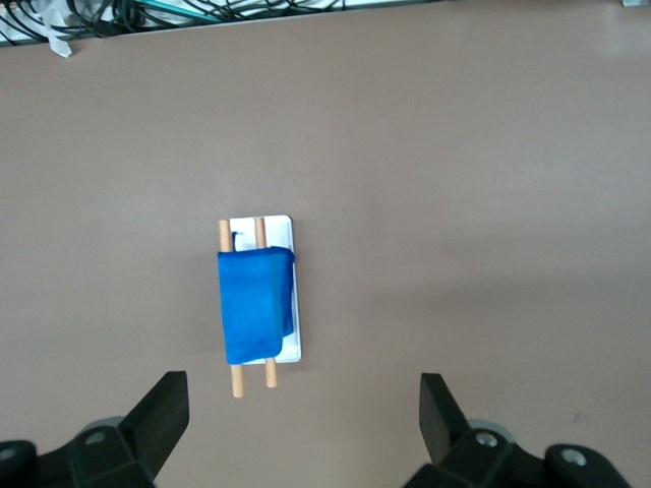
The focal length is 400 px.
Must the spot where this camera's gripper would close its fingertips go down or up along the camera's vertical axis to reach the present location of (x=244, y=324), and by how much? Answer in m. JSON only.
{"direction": "down", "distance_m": 0.041}

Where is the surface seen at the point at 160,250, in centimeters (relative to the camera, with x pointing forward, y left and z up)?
(65.5, 28.1, -0.4)

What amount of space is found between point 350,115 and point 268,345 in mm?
376

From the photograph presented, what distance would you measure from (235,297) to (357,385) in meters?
0.271

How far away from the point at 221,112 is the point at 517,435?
2.373 feet

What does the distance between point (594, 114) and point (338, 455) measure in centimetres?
69.5

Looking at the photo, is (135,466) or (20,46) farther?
(20,46)

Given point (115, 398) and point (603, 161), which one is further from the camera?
point (115, 398)

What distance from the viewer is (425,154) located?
62.9 cm

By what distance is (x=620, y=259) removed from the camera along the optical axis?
2.059ft

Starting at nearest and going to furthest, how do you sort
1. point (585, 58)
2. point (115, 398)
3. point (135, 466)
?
point (135, 466) < point (585, 58) < point (115, 398)

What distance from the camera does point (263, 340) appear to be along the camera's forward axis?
540mm

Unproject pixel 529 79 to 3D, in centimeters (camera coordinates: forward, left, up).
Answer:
(61.6, -31.6, 26.6)

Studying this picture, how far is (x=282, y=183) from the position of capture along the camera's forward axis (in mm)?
640

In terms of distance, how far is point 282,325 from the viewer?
22.31 inches

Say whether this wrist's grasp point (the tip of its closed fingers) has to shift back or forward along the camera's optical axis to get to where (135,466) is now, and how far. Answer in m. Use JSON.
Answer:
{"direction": "back", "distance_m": 0.076}

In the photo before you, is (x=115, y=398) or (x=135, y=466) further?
(x=115, y=398)

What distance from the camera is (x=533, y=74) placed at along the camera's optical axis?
0.615m

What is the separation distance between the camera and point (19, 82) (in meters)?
0.645

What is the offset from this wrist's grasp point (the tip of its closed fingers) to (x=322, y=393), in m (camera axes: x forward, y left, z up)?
(0.496, -0.001, -0.182)

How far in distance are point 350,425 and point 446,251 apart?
1.088 feet

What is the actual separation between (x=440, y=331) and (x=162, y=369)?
47.3 cm

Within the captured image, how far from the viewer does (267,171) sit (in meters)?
0.640

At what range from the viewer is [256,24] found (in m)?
0.626

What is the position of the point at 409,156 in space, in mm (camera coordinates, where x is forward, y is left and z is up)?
(630, -129, 148)

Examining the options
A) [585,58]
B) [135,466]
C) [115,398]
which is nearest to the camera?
[135,466]

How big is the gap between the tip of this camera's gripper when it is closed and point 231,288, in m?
0.382
